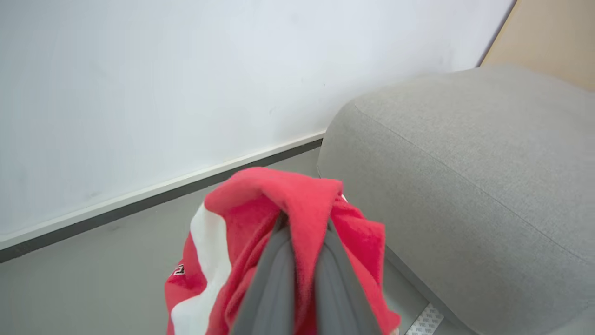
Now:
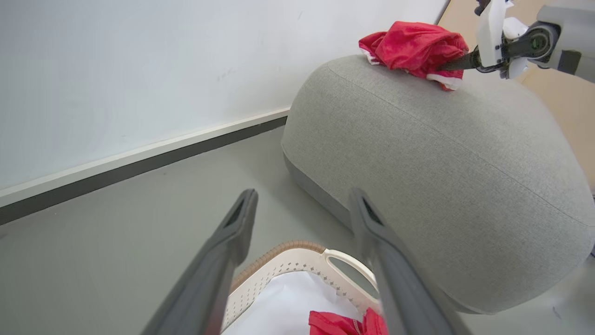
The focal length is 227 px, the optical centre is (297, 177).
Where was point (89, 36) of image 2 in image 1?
[178, 95]
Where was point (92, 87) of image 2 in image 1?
[179, 128]
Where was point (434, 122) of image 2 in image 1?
[443, 156]
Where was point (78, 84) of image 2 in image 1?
[170, 127]
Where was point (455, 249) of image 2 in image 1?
[461, 275]
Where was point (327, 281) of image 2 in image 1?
hidden
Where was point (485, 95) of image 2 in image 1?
[512, 125]
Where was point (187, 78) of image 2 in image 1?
[243, 114]
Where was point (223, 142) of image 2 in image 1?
[272, 160]
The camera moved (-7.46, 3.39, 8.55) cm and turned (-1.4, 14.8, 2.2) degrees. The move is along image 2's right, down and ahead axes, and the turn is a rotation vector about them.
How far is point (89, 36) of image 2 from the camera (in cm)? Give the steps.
Same point in image 1: (178, 95)
Lens distortion: too large to triangulate
Estimated depth: about 32.3 cm
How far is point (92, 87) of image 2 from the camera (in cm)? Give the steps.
Same point in image 1: (179, 128)
Lens distortion: too large to triangulate
Estimated depth: about 36.5 cm
